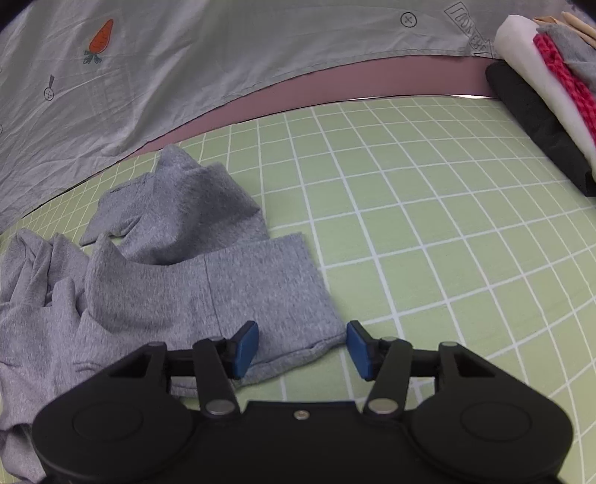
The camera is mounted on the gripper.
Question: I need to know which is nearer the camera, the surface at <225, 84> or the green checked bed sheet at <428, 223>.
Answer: The green checked bed sheet at <428, 223>

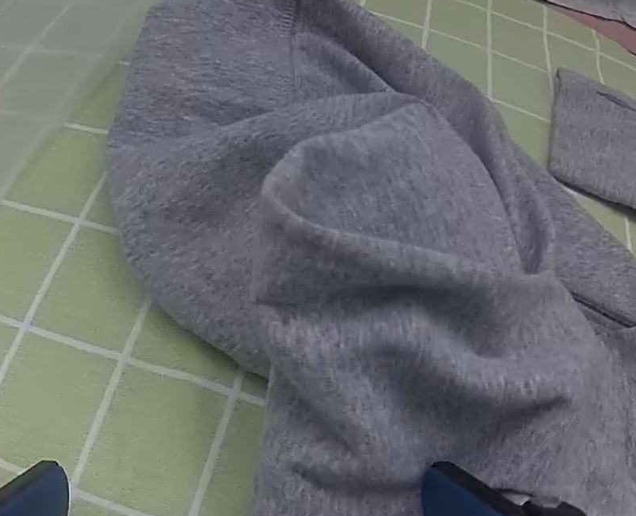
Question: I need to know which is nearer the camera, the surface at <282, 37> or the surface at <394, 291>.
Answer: The surface at <394, 291>

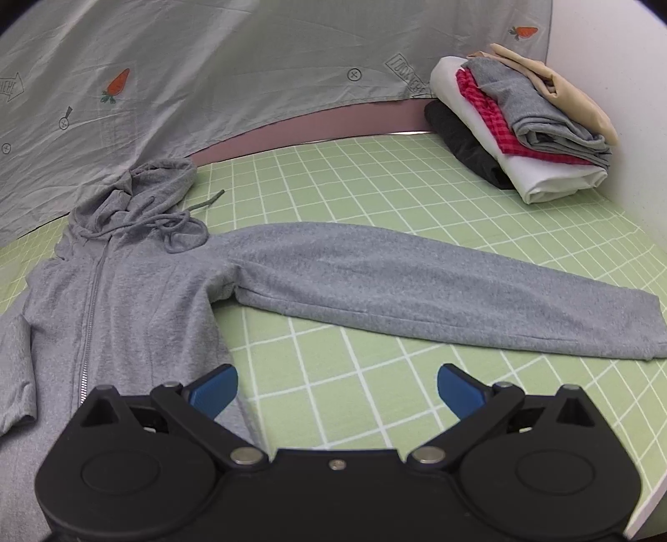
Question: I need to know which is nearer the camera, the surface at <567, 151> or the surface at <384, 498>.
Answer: The surface at <384, 498>

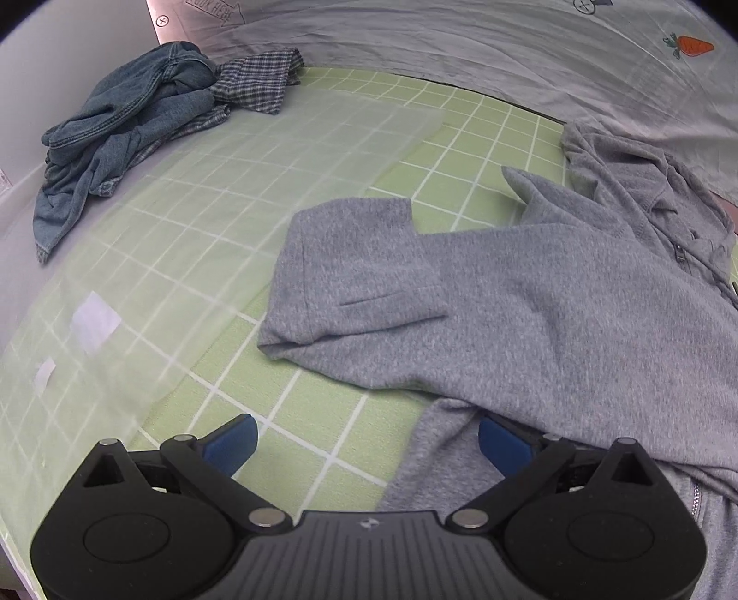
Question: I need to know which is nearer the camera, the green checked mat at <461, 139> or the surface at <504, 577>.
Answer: The surface at <504, 577>

